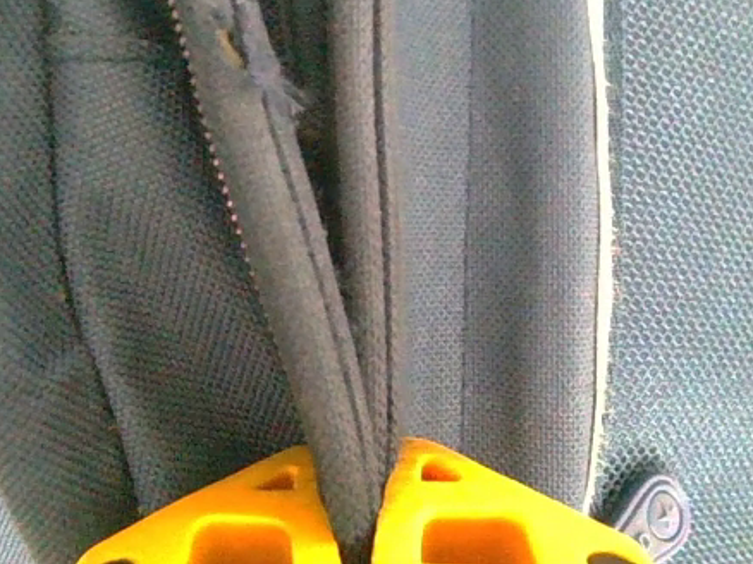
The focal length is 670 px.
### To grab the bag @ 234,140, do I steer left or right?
left

